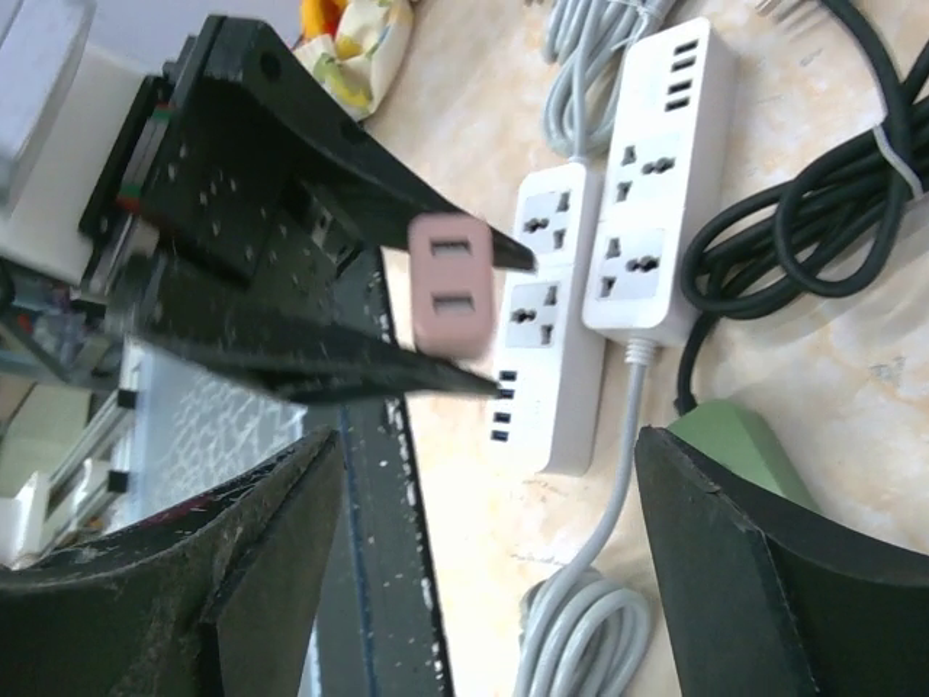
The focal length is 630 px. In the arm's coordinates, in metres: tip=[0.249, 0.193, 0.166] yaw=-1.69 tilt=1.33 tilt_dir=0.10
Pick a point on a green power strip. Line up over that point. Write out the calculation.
Green power strip: pixel (726, 431)
Where the gripper would land: (750, 508)
Gap right in the picture ≈ 0.006 m (as if seen from straight overhead; perspective puts the point's pixel left of the landing spot)
Gap up in the picture ≈ 0.026 m
Picture right, in the arm's axes = (cos(yaw), sin(yaw)) = (cos(-1.69), sin(-1.69)) = (-0.119, -0.993)
Picture up, in the arm's axes = (-sin(yaw), cos(yaw)) = (0.993, -0.119)
Move = gap right * picture right + gap up * picture up = 0.006 * (-0.119, -0.993) + 0.026 * (0.993, -0.119) = (0.025, -0.009) m
New position = tip + move = (0.249, 0.193) + (0.025, -0.009) = (0.274, 0.184) m
Distance to move = sqrt(0.025^2 + (-0.009)^2) = 0.027 m
Lined up before the move (within 0.02 m)? 0.027 >= 0.02, so no
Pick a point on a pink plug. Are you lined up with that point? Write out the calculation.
Pink plug: pixel (449, 235)
Where the gripper would land: (750, 508)
Gap right in the picture ≈ -0.028 m
Gap up in the picture ≈ 0.071 m
Picture right, in the arm's axes = (cos(yaw), sin(yaw)) = (cos(-1.69), sin(-1.69)) = (-0.119, -0.993)
Picture up, in the arm's axes = (-sin(yaw), cos(yaw)) = (0.993, -0.119)
Move = gap right * picture right + gap up * picture up = -0.028 * (-0.119, -0.993) + 0.071 * (0.993, -0.119) = (0.074, 0.019) m
New position = tip + move = (0.249, 0.193) + (0.074, 0.019) = (0.323, 0.212) m
Distance to move = sqrt(0.074^2 + 0.019^2) = 0.076 m
Lined up (within 0.02 m)? 0.076 >= 0.02, so no
